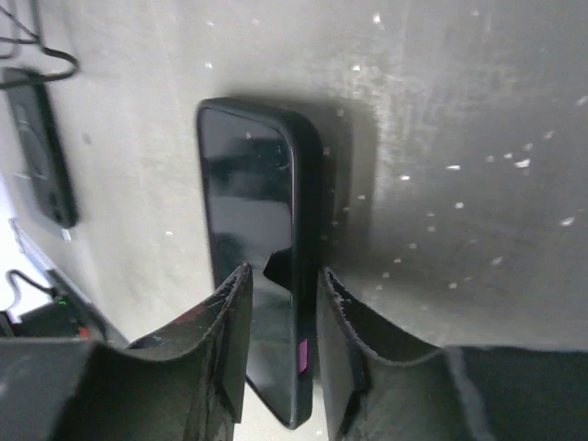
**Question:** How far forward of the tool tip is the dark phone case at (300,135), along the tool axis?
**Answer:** 20 mm

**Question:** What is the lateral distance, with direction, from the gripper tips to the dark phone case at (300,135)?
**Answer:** Right 6 mm

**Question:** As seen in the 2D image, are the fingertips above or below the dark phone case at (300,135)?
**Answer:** Below

